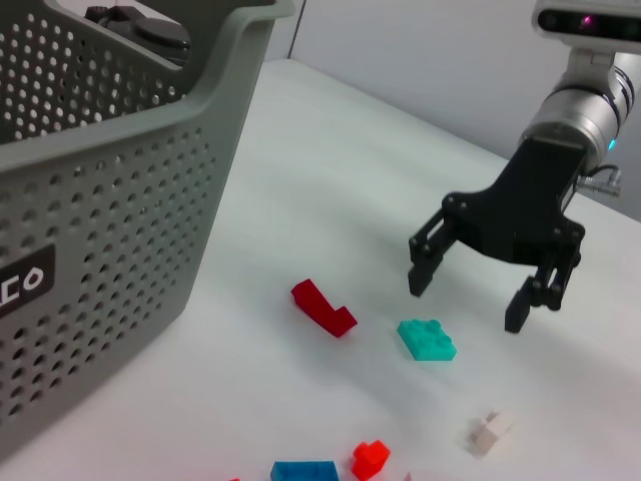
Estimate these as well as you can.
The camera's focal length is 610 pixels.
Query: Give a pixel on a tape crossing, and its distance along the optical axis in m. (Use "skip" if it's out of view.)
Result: skip
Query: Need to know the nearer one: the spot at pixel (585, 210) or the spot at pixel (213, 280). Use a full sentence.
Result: Depth-wise, of the spot at pixel (585, 210) and the spot at pixel (213, 280), the nearer is the spot at pixel (213, 280).
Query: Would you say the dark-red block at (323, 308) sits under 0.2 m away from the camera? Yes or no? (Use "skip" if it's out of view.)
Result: no
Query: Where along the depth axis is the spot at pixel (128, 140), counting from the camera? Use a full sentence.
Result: The distance between the lens and the spot at pixel (128, 140) is 0.226 m.
